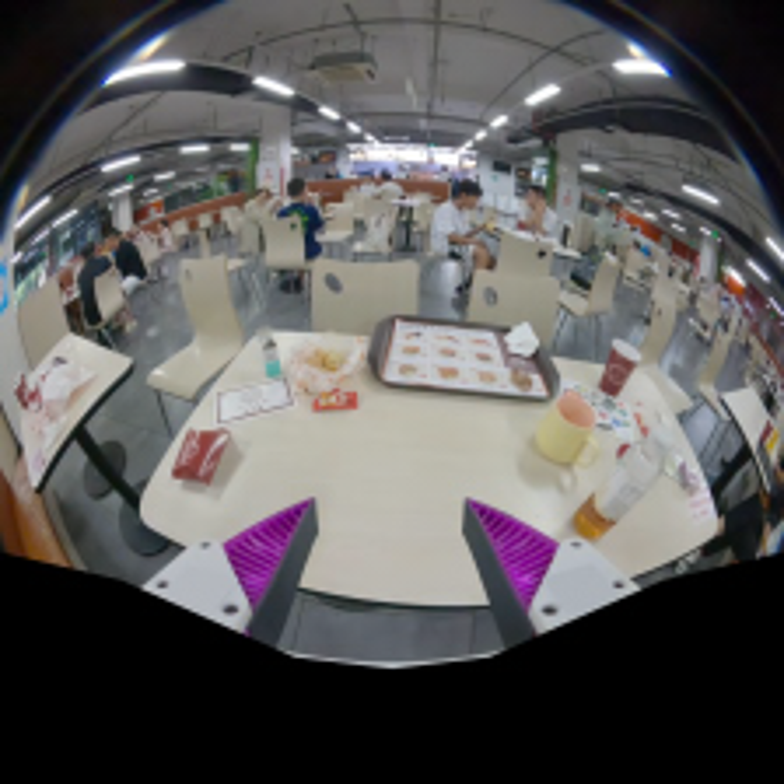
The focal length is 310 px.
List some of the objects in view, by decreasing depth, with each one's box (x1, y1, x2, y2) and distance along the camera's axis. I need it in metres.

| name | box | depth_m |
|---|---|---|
| beige chair | [318, 203, 354, 245] | 3.357 |
| beige chair | [556, 256, 620, 354] | 1.759 |
| beige chair | [497, 231, 553, 276] | 1.703 |
| beige chair | [147, 256, 245, 424] | 1.147 |
| beige chair | [312, 259, 420, 336] | 0.966 |
| beige chair | [469, 270, 560, 350] | 0.936 |
| brown serving tray | [368, 315, 560, 402] | 0.748 |
| crumpled white napkin | [504, 322, 539, 357] | 0.743 |
| food in paper wrapper | [287, 336, 368, 396] | 0.620 |
| small teal bottle | [262, 336, 284, 378] | 0.600 |
| red ketchup packet | [312, 388, 357, 413] | 0.573 |
| red paper cup | [598, 340, 640, 396] | 0.553 |
| yellow mug | [536, 392, 598, 466] | 0.435 |
| red food packet | [172, 430, 231, 486] | 0.411 |
| plastic bottle | [574, 427, 672, 539] | 0.263 |

